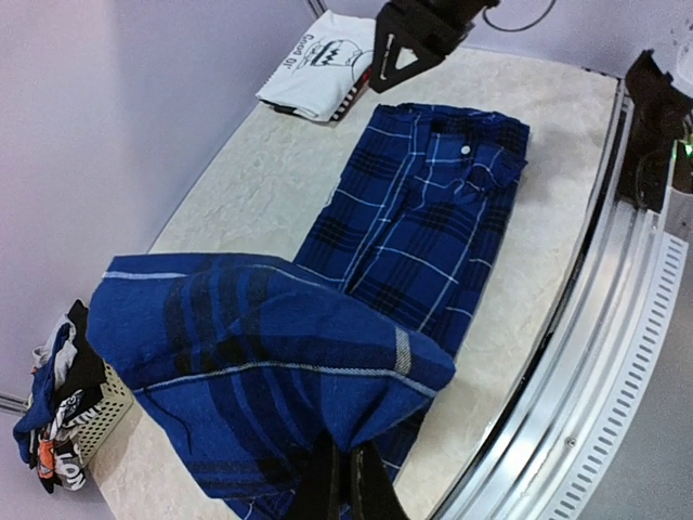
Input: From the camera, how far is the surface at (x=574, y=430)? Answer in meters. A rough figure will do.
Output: approx. 0.30 m
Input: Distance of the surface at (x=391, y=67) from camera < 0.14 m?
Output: no
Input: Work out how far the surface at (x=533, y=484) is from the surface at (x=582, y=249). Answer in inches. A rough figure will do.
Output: approx. 11 in
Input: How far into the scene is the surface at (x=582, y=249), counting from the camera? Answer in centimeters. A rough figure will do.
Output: approx. 38 cm
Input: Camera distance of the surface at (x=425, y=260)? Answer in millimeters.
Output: approx. 428 mm
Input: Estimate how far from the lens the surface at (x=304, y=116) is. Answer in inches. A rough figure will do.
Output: approx. 27 in
